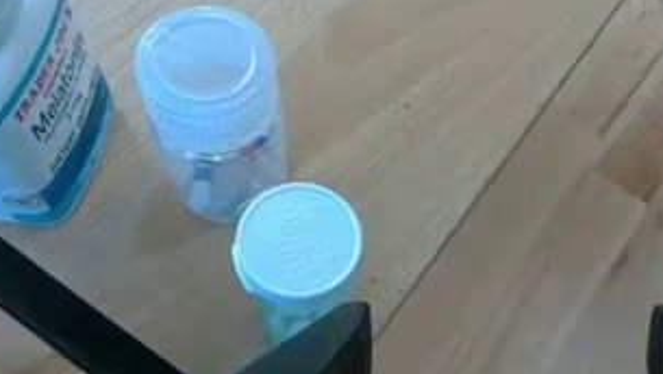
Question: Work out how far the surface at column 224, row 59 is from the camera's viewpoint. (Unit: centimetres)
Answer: 17.5 cm.

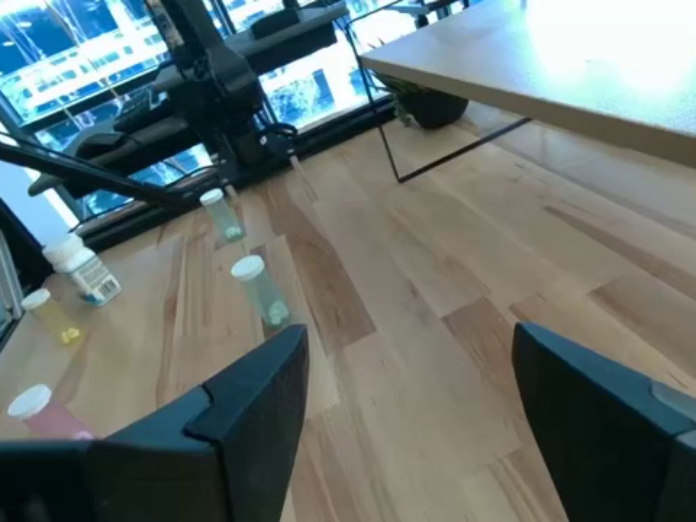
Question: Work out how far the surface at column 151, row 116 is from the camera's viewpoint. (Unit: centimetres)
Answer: 104.9 cm.

